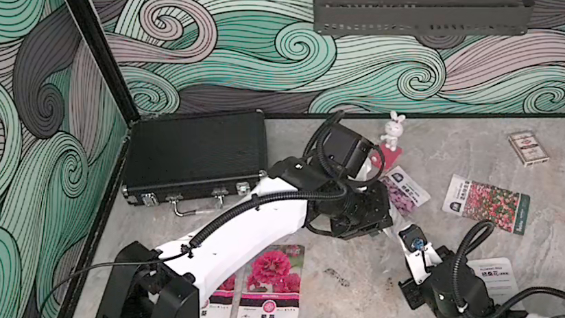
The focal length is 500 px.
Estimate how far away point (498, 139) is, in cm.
119.8
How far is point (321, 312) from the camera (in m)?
0.919
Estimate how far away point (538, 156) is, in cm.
114.1
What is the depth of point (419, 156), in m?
1.163
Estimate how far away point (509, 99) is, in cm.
124.6
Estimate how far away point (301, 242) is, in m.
1.006
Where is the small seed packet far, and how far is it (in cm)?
(529, 150), 114.5 cm
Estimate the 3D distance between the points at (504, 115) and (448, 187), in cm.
30.1
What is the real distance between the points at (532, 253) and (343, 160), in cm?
53.2
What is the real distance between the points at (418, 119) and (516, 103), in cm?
25.5
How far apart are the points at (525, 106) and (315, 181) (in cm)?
82.6
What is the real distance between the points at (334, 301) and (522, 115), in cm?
69.6
